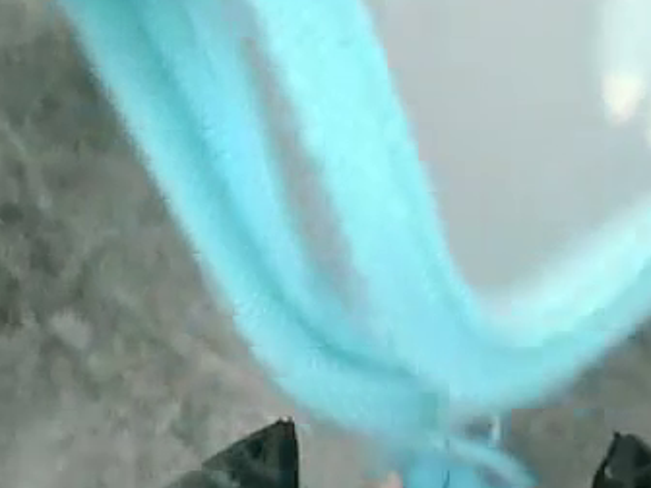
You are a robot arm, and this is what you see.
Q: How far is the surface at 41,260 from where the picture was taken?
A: About 0.185 meters
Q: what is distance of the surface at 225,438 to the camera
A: About 0.183 meters
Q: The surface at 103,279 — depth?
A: About 0.185 meters
